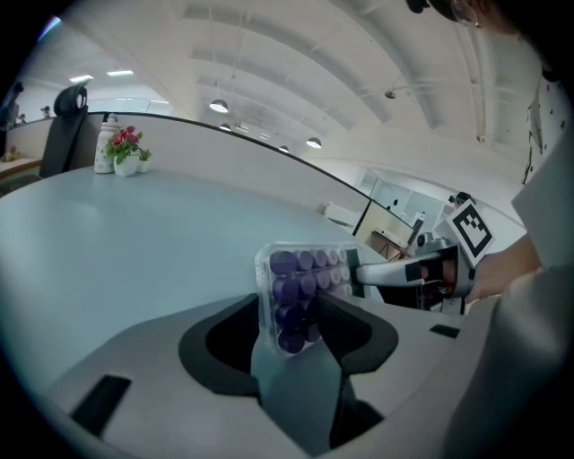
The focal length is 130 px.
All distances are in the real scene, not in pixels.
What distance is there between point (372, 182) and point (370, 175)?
1.016 feet

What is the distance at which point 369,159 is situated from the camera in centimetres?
341.6

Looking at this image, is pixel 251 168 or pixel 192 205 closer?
pixel 192 205

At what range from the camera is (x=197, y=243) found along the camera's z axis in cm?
19.6

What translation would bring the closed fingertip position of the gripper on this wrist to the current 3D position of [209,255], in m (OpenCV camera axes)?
(-0.125, -0.010, 0.074)

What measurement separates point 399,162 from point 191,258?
4.274m

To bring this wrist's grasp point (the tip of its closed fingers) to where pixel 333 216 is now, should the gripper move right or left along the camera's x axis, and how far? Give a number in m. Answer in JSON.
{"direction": "right", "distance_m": 0.294}

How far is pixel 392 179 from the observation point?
398.9cm

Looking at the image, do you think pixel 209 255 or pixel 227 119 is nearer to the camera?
pixel 209 255

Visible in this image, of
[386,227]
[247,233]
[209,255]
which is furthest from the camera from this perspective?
[386,227]

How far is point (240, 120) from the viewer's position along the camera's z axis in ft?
14.775

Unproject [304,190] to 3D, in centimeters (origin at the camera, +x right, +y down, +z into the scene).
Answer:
(9.9, -21.7, 77.6)

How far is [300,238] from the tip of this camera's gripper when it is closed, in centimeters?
26.5

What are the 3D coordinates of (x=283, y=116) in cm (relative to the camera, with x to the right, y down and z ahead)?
(-14.8, -428.6, 439.7)

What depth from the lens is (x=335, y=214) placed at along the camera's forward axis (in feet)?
2.870

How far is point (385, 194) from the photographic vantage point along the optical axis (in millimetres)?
4402

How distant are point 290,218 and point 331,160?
202.51 inches

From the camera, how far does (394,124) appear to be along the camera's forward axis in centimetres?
261.1

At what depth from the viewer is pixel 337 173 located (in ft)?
14.506

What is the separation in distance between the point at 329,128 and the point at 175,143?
18.328 ft

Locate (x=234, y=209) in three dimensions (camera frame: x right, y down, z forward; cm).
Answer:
(-15.4, -5.2, 37.6)

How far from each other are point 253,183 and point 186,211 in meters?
0.434

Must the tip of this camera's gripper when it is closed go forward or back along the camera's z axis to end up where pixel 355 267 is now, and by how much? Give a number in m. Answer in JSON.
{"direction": "forward", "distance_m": 0.038}

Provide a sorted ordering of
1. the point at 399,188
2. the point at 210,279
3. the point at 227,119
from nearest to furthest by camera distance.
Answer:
the point at 210,279, the point at 399,188, the point at 227,119

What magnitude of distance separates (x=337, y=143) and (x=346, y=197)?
15.814ft

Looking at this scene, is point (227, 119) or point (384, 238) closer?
point (384, 238)

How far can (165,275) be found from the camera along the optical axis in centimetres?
12.1
